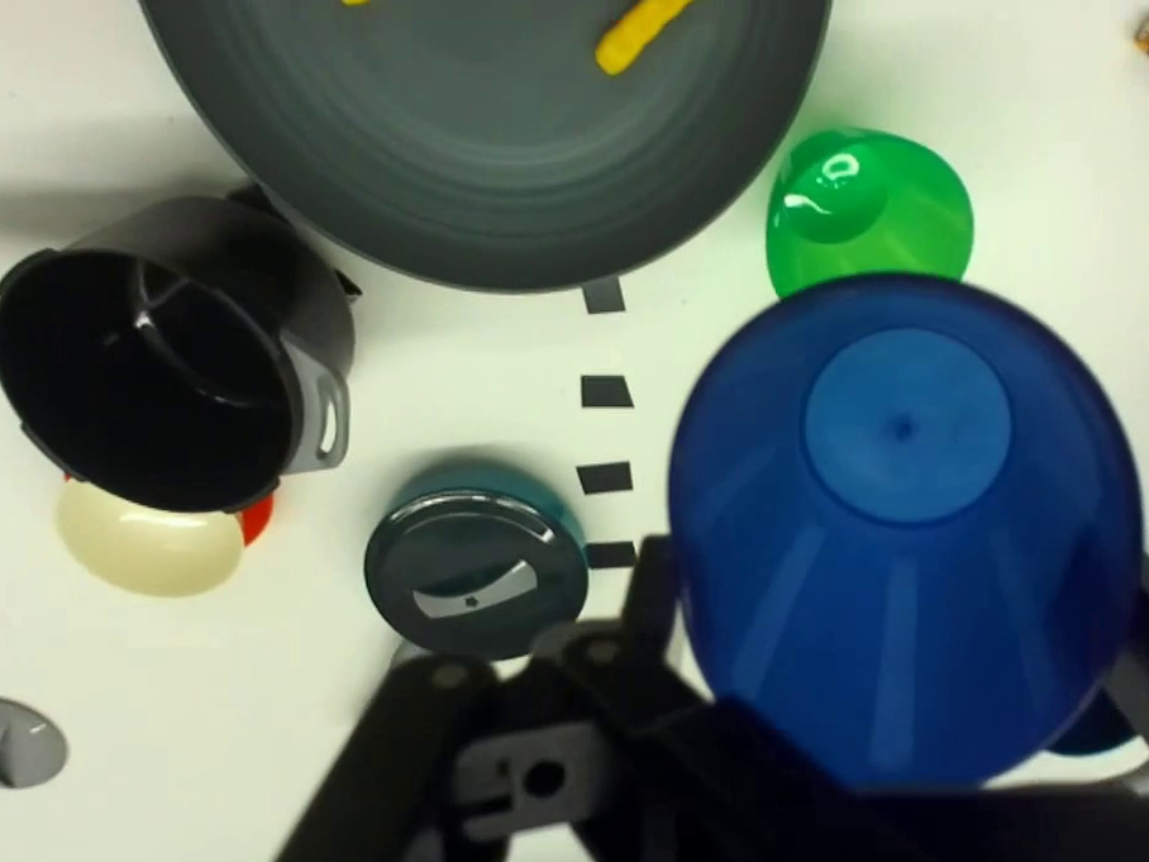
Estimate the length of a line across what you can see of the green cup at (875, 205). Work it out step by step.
Physical size ≈ 8.1 cm
Endpoints: (767, 216), (969, 197)
Size in the image = √((969 - 767)² + (216 - 197)²) = 203 px
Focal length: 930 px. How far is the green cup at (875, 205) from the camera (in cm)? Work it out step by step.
Distance from the camera = focal length · physical size / size in the image = 930 · 8.1 / 203 = 37.1 cm
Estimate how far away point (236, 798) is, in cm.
59.5
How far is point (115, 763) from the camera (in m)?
0.573
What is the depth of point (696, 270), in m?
0.425
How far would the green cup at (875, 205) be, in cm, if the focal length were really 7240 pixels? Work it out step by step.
Distance from the camera = focal length · physical size / size in the image = 7240 · 8.1 / 203 = 288.9 cm
